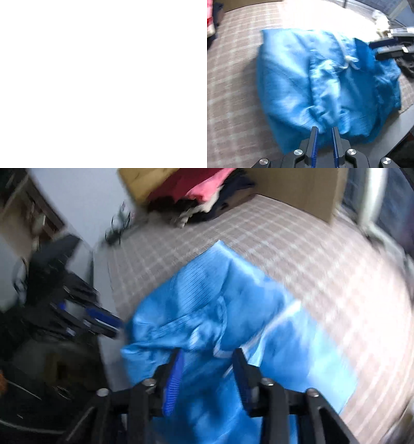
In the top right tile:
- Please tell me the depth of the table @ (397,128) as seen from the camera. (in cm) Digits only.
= 24.6
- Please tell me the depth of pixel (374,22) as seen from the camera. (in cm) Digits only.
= 52.9
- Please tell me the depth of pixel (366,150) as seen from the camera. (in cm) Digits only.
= 20.1
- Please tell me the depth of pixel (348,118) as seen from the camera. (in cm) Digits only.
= 18.7
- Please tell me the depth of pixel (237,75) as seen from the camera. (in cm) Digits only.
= 21.6
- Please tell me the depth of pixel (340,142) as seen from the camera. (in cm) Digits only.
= 8.2
